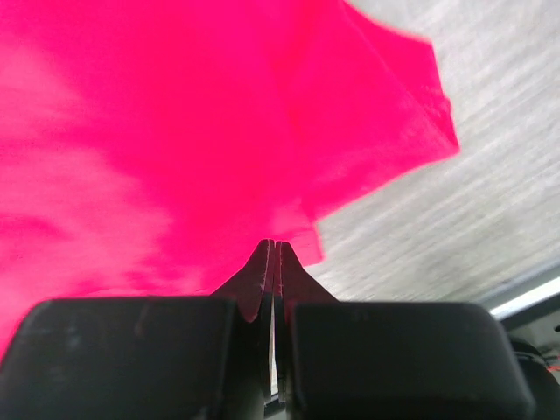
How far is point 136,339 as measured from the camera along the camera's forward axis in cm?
3.2

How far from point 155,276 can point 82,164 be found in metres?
0.071

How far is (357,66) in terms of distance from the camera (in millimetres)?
140

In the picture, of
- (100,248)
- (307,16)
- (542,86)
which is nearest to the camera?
(307,16)

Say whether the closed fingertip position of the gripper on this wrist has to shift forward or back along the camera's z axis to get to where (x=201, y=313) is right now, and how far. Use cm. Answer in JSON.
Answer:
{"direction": "back", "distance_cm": 11.5}

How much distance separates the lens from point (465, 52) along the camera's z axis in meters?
0.149

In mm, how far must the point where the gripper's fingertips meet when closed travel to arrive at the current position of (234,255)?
45

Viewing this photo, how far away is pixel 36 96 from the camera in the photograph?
0.154m

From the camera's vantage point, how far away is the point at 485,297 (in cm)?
20.8

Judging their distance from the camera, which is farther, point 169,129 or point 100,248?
point 100,248

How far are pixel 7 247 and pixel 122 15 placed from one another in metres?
0.138

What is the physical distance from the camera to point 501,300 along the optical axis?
0.686 ft

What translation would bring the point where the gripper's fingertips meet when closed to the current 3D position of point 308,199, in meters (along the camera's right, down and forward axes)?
(0.016, -0.023, 0.022)

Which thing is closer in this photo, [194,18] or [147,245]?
[194,18]

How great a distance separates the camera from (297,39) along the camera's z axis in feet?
0.449

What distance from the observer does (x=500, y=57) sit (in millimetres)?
149

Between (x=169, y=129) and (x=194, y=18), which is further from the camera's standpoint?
(x=169, y=129)

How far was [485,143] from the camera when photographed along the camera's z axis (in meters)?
0.166

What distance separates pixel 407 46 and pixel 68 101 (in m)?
0.152

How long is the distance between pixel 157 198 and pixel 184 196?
0.014 m

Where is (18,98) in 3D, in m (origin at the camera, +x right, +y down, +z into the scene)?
(-0.120, -0.051, 0.155)

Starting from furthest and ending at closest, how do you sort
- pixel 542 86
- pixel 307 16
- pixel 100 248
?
pixel 100 248, pixel 542 86, pixel 307 16

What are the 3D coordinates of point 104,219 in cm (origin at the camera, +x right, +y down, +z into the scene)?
(-9.2, 0.5, 17.7)

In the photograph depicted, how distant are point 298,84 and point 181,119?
0.179 feet

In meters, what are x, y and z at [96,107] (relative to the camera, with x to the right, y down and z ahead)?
(-0.084, -0.047, 0.155)

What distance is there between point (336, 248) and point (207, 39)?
12.3 centimetres

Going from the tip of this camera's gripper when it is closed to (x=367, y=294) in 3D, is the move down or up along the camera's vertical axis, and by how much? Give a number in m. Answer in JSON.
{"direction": "down", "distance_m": 0.034}
